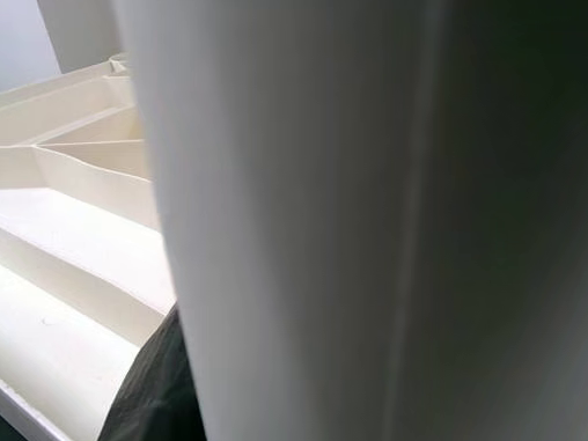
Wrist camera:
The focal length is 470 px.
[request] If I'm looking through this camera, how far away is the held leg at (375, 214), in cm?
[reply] Close to 4.7 centimeters.
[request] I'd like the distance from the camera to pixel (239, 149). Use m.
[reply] 0.051 meters from the camera.
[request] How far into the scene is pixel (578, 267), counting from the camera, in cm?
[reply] About 5.0 centimeters.
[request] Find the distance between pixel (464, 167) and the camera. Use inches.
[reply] The depth is 1.7 inches.
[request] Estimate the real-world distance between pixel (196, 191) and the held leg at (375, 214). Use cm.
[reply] The distance is about 2.2 centimeters.
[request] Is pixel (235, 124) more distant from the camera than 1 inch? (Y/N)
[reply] Y.
